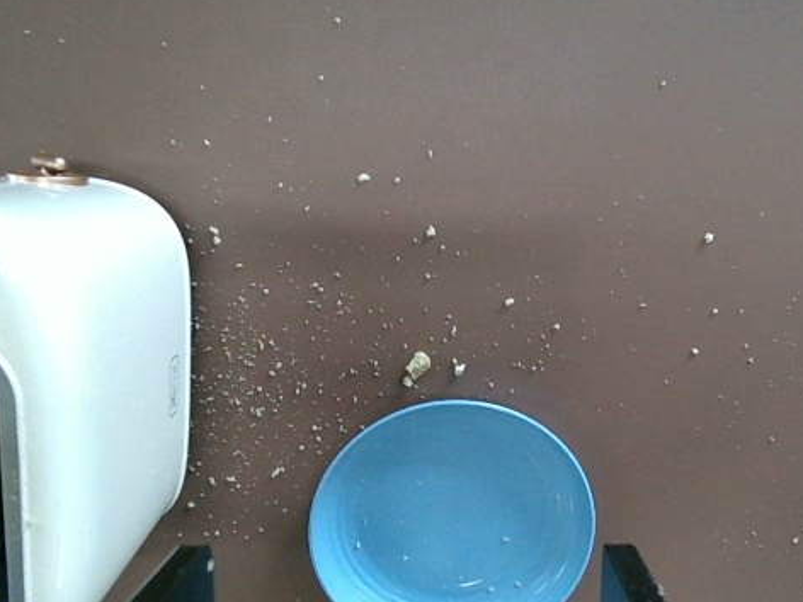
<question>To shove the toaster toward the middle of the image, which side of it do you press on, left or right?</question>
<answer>left</answer>
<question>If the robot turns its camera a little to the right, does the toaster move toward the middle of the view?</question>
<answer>no</answer>
